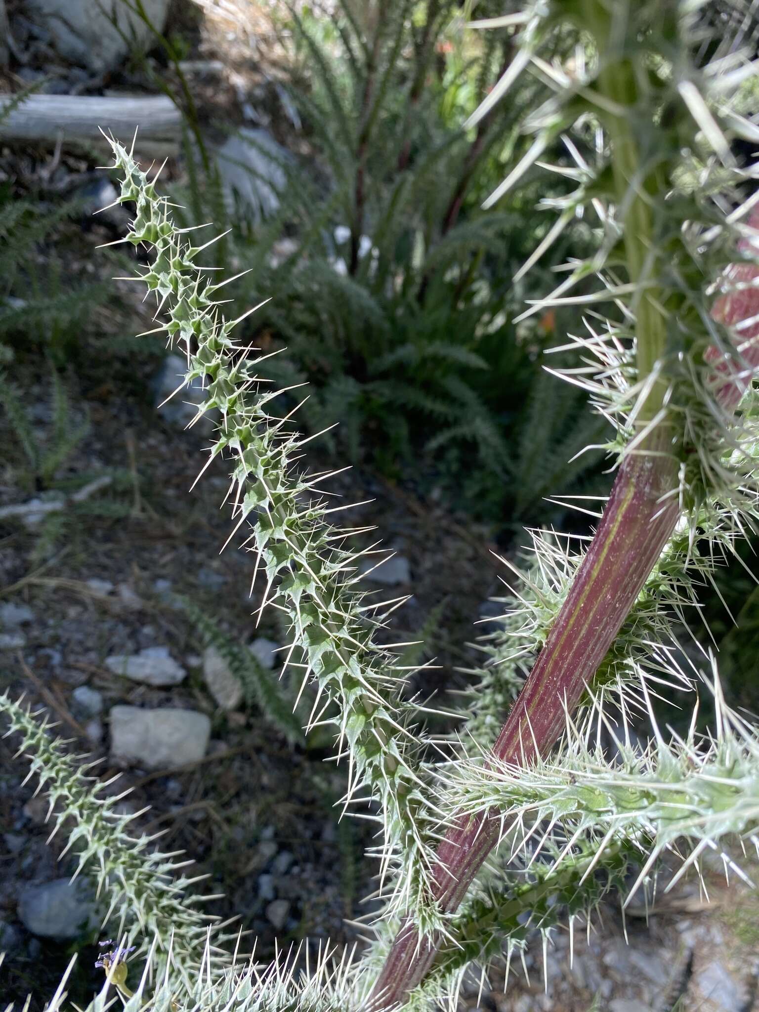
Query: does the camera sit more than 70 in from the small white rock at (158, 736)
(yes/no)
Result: No
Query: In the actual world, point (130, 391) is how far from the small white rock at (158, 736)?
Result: 15.4 in
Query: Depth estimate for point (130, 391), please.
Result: 44.2 in
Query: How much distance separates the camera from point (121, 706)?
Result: 34.8 in
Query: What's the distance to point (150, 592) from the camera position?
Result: 38.4 in
